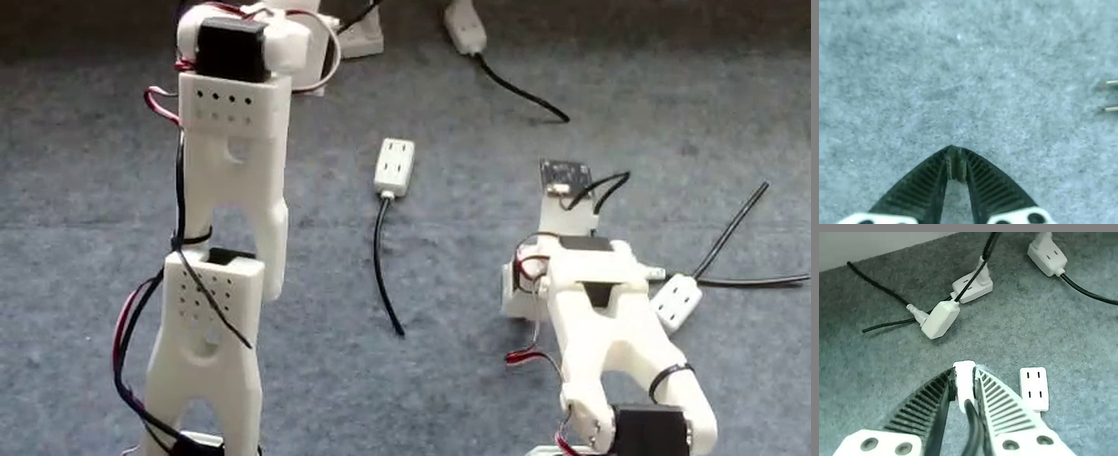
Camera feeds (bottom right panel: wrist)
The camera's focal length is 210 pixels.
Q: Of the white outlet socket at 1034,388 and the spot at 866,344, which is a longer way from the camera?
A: the spot at 866,344
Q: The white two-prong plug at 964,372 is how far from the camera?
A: 13.3 centimeters
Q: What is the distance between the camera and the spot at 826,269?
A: 32.6 centimeters
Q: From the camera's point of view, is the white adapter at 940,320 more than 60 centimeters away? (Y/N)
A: N
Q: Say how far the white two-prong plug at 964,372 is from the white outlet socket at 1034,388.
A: 13.4 centimeters
